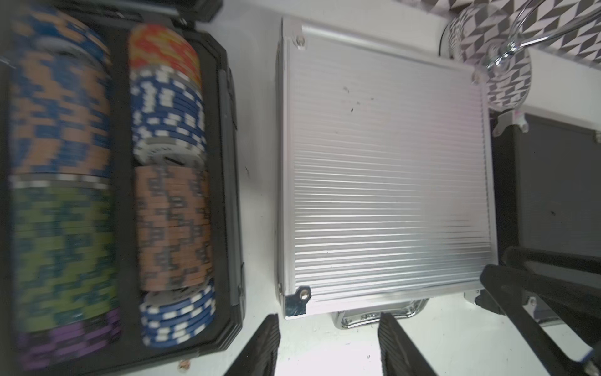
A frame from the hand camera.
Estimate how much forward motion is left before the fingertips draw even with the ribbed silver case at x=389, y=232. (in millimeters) About 73 millimeters.
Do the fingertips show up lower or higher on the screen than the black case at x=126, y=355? Higher.
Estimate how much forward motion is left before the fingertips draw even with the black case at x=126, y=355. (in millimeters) About 7 millimeters.
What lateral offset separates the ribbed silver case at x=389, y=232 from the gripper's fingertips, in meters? Right 0.065 meters.
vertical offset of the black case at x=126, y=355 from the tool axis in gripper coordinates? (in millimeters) Down 48 millimeters.
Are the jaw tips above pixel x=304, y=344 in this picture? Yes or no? Yes.
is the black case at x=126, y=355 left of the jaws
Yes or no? Yes.
